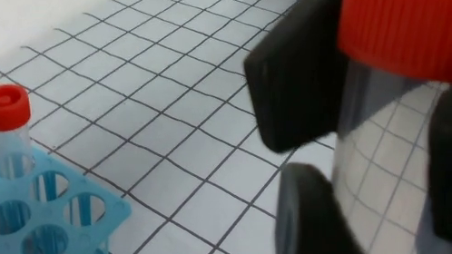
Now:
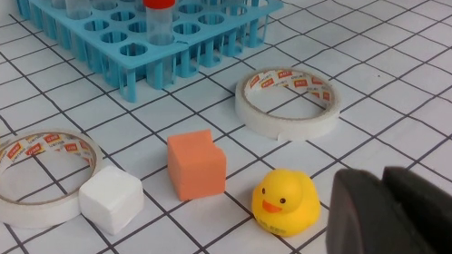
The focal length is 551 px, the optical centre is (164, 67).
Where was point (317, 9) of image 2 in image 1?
[179, 155]
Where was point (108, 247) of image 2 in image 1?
out of view
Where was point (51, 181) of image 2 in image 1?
out of view
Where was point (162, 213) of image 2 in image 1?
out of view
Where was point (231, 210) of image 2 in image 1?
out of view
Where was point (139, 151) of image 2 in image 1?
out of view
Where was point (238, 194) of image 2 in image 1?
out of view
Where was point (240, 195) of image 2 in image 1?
out of view
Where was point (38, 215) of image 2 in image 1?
out of view
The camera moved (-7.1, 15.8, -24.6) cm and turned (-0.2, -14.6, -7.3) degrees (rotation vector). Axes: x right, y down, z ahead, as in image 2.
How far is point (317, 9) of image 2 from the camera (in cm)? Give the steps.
Same point in image 1: (179, 155)
Lens distortion: small
Corrected for the turn = (179, 155) rotated by (0.2, 14.6, 7.3) degrees = (311, 167)
Shift in y = 167 − 9 = 158 px
Pixels from centre = 167 − 67 = 100 px
Depth = (focal length × move down − pixels from centre × move ahead) / shift = (551 × 15.8 − 100 × (-24.6)) / 158 = (8705.8 − (-2460)) / 158 = 11165.8 / 158 = 70.7 cm
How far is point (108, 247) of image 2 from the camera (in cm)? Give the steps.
Same point in image 1: out of view, so can't triangulate
Depth by eye ≈ 38.2 cm
